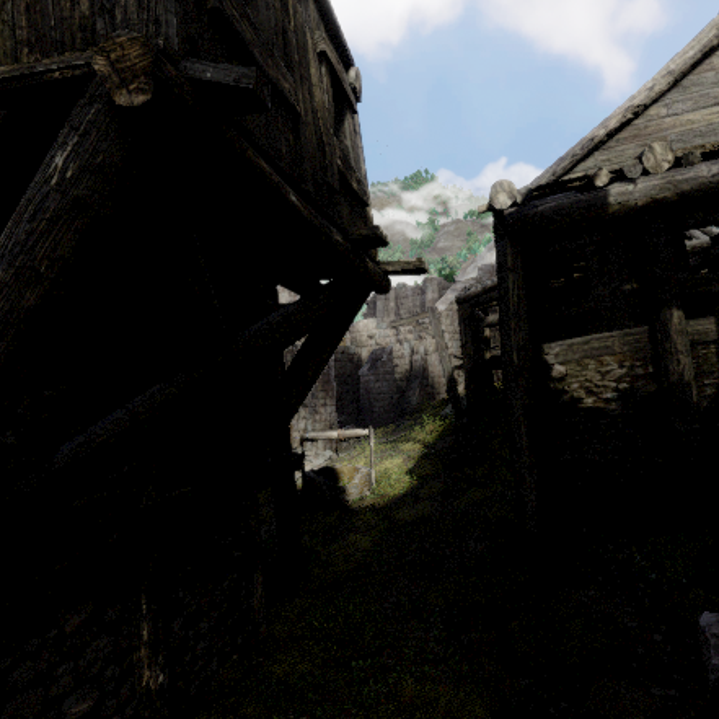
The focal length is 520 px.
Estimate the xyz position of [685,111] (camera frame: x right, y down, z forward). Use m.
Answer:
(5.88, -4.44, 9.05)

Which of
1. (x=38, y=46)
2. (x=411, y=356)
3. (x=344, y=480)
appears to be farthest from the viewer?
(x=411, y=356)

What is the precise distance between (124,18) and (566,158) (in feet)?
29.3

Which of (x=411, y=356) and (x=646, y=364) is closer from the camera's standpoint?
(x=646, y=364)

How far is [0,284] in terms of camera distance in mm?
2674

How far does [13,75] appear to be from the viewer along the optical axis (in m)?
2.70

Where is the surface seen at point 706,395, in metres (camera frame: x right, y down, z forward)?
(6.04, 0.63, 8.59)

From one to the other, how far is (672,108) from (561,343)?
183 inches

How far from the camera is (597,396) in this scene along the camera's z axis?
922 cm

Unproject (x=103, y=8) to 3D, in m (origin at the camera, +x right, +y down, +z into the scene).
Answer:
(-1.21, -1.66, 2.63)

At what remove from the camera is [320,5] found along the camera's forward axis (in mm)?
5894

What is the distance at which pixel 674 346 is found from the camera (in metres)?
8.54

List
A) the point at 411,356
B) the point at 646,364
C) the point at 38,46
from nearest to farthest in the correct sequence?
the point at 38,46, the point at 646,364, the point at 411,356

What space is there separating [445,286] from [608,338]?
3248 cm

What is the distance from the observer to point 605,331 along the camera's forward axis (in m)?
9.21

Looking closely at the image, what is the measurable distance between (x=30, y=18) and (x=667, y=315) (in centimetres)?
909

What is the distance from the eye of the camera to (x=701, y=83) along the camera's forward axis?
894 centimetres

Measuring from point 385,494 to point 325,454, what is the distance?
7.31 m

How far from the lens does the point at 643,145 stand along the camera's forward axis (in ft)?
30.6

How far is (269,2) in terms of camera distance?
4246 mm

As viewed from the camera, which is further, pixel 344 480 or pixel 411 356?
pixel 411 356

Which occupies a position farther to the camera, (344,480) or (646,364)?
(344,480)

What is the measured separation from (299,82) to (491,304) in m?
19.9
